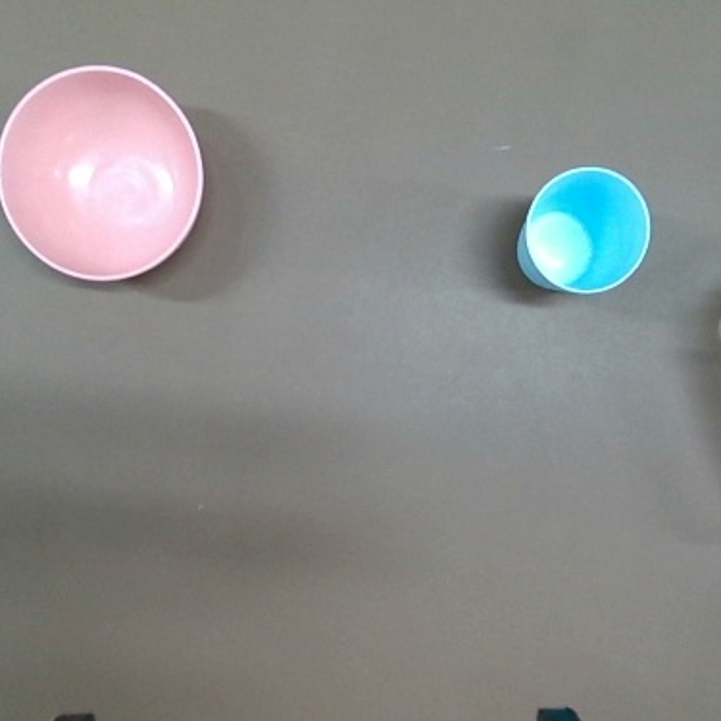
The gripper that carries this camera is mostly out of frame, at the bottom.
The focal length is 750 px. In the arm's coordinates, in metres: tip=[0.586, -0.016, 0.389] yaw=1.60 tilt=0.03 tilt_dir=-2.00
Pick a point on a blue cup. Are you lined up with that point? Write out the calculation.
Blue cup: pixel (585, 235)
Going straight down, the gripper lands at: (363, 475)
Gap right in the picture ≈ 0.158 m
Gap up in the picture ≈ 0.170 m
Picture right, in the arm's axes = (cos(yaw), sin(yaw)) = (cos(1.60), sin(1.60)) = (-0.029, 1.000)
Picture up, in the arm's axes = (-sin(yaw), cos(yaw)) = (-1.000, -0.029)
Move = gap right × picture right + gap up × picture up = 0.158 × (-0.029, 1.000) + 0.170 × (-1.000, -0.029) = (-0.175, 0.153) m
Target = tip + move = (0.586, -0.016) + (-0.175, 0.153) = (0.411, 0.137) m
Distance to move = √((-0.175)² + 0.153²) = 0.232 m
Lined up (within 0.02 m)? 0.232 ≥ 0.02, so no
